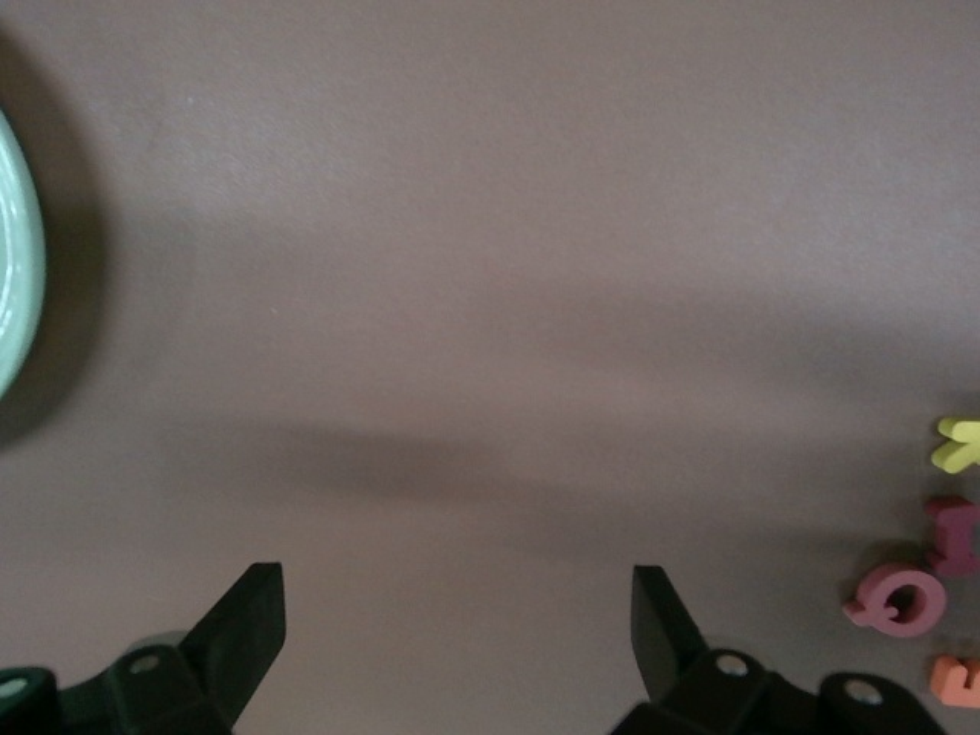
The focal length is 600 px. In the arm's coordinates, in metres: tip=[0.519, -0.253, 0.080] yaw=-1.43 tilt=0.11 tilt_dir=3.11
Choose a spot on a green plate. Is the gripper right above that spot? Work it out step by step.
Green plate: at (22, 236)
Spot straight below the gripper: (474, 480)
Offset right in the image ≈ -0.151 m
Offset up in the image ≈ 0.102 m
Image right, in the arm's axes = (cos(yaw), sin(yaw)) = (cos(-1.43), sin(-1.43)) = (0.140, -0.990)
Image up, in the arm's axes = (-sin(yaw), cos(yaw)) = (0.990, 0.140)
Move = offset right * image right + offset up * image up = -0.151 * (0.140, -0.990) + 0.102 * (0.990, 0.140) = (0.080, 0.164) m
New position = tip + move = (0.519, -0.253) + (0.080, 0.164) = (0.599, -0.089) m
Distance to move = sqrt(0.080^2 + 0.164^2) = 0.182 m
Lined up (within 0.02 m)? 0.182 >= 0.02, so no
